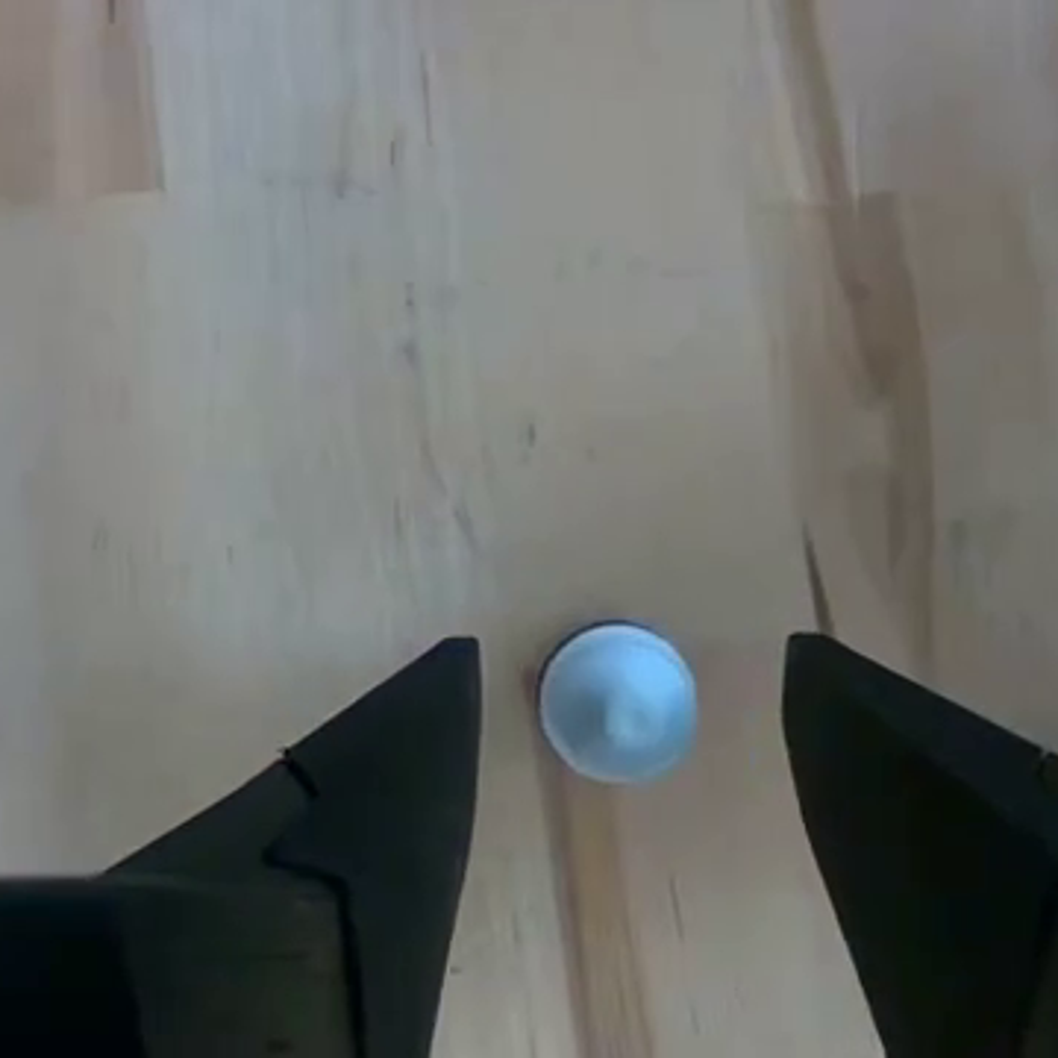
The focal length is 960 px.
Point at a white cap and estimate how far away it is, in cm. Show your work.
Pixel: (615, 674)
Edges: (617, 624), (617, 783)
Span in pixels = 783 - 624 = 159 px
Real span ≈ 2.1 cm
Depth = focal length · real span / span in pixels = 960 · 2.1 / 159 = 12.7 cm
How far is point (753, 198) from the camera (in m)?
0.14
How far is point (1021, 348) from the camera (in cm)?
14.4
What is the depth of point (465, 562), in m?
0.14
